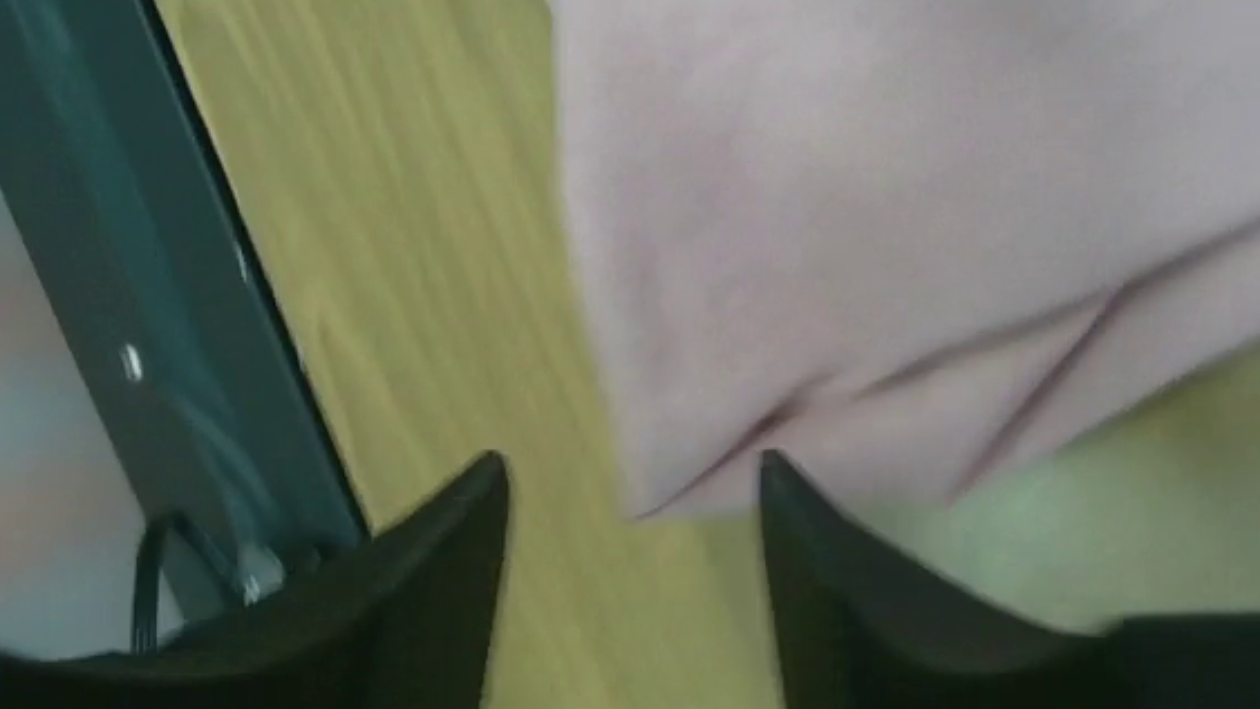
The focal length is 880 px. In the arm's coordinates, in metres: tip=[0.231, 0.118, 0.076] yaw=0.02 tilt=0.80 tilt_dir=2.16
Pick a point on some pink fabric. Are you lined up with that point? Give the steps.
Pink fabric: at (967, 126)
Spot straight below the gripper: (751, 398)
Error right in the picture ~ 0.042 m
Error up in the picture ~ 0.057 m
Picture right, in the arm's axes = (cos(yaw), sin(yaw)) = (cos(0.02), sin(0.02)) = (1.000, 0.020)
Picture up, in the arm's axes = (-sin(yaw), cos(yaw)) = (-0.020, 1.000)
Move = error right * picture right + error up * picture up = 0.042 * (1.000, 0.020) + 0.057 * (-0.020, 1.000) = (0.041, 0.058) m
Target = tip + move = (0.231, 0.118) + (0.041, 0.058) = (0.272, 0.176) m
Distance to move = sqrt(0.041**2 + 0.058**2) = 0.071 m
Lined up (within 0.02 m)? 0.071 >= 0.02, so no
